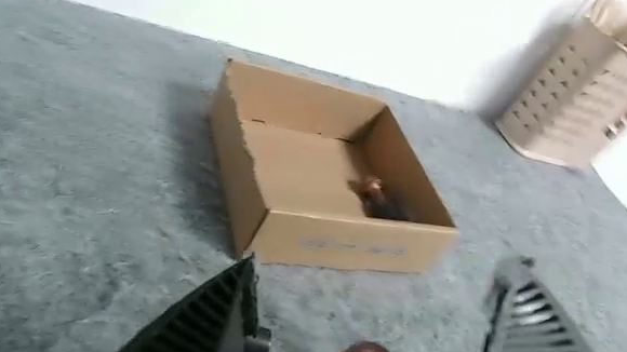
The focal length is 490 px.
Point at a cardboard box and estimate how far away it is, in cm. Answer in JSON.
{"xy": [341, 251], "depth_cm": 32.2}
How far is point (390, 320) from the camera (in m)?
0.33
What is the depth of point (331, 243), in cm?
31.3
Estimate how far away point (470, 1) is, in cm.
53.1
